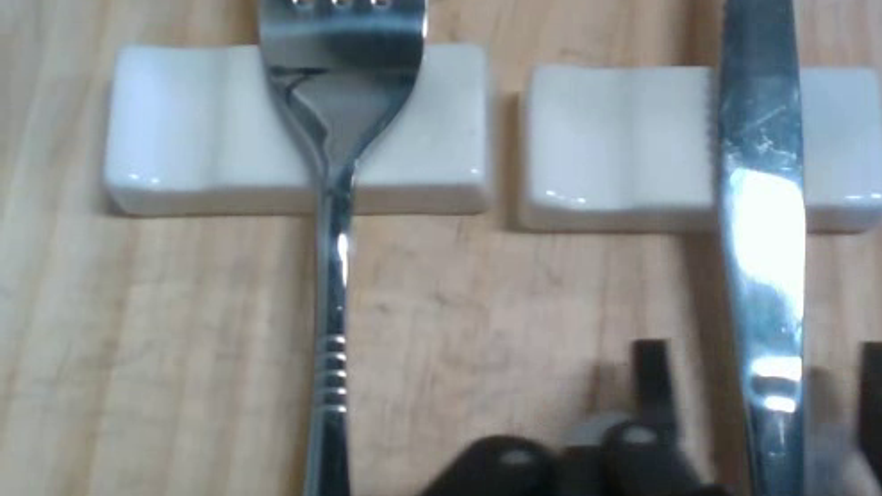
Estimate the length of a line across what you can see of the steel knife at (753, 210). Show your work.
Physical span ~ 1.7 cm
Edges: (718, 211), (804, 209)
Span in the image = sqrt((804 - 718)**2 + (211 - 209)**2) = 86 px
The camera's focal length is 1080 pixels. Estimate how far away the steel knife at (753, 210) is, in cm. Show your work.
Distance = focal length * physical span / span in the image = 1080 * 1.7 / 86 = 21.3 cm
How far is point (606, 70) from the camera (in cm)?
22.4
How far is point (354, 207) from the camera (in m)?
0.223
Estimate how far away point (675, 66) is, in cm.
22.4
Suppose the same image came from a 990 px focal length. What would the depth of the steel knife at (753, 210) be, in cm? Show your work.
Distance = focal length * physical span / span in the image = 990 * 1.7 / 86 = 19.6 cm
